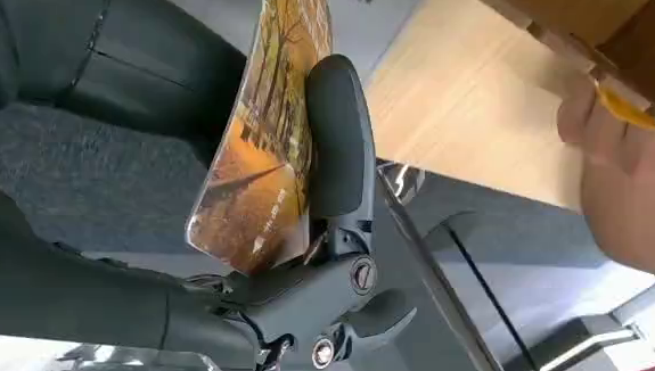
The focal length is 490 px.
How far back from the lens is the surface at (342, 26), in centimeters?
21.5 cm

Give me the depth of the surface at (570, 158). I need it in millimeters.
450 mm

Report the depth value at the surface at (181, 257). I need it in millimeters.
1640 mm

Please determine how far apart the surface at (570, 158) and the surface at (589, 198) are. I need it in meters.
0.060 m

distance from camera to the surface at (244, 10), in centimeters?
19.0 cm

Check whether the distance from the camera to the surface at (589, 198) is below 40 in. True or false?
true

